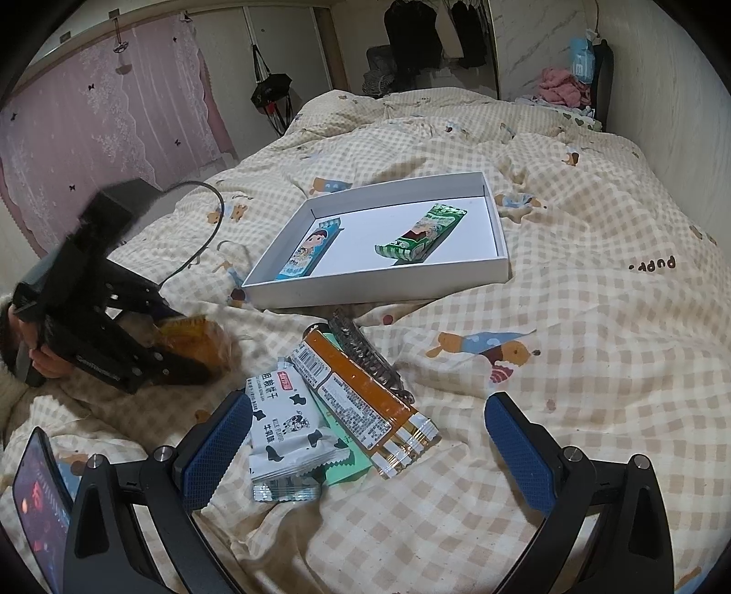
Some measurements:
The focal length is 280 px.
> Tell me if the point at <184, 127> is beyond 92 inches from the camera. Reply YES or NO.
NO
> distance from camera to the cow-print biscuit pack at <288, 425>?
~6.1 inches
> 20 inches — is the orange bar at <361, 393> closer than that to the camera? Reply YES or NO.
YES
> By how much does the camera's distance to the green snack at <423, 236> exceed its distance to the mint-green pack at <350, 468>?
~5.1 inches
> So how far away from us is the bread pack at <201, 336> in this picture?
~7.8 inches
